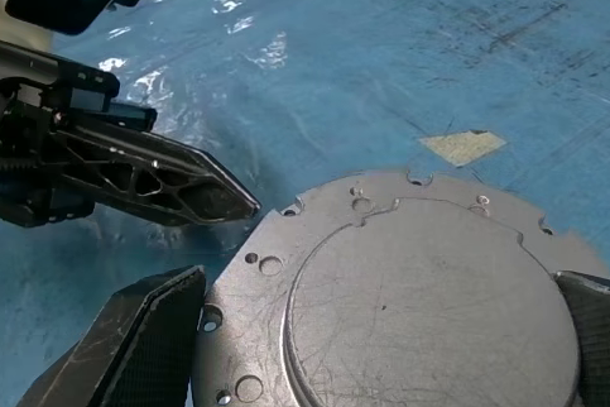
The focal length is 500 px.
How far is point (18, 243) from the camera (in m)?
0.244
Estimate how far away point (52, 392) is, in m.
0.060
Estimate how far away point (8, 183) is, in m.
0.158
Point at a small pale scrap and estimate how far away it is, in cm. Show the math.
Position in the image: (459, 148)
Edge pixels: (435, 153), (505, 141)
Span in the image = √((505 - 435)² + (153 - 141)²) = 71 px
Real span ≈ 2.9 cm
Distance = focal length × real span / span in the image = 500 × 2.9 / 71 = 20.4 cm
